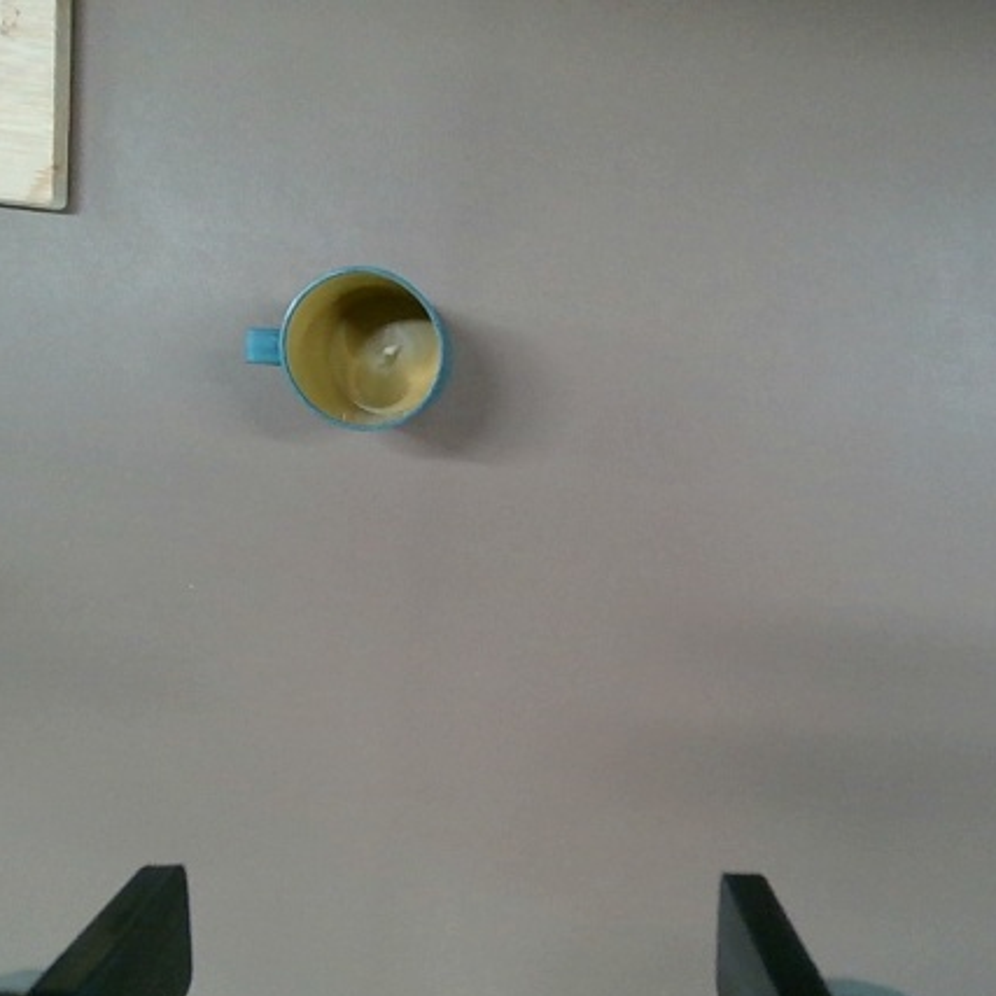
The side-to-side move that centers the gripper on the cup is 0.085 m left.
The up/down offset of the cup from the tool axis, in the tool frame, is 0.147 m up.
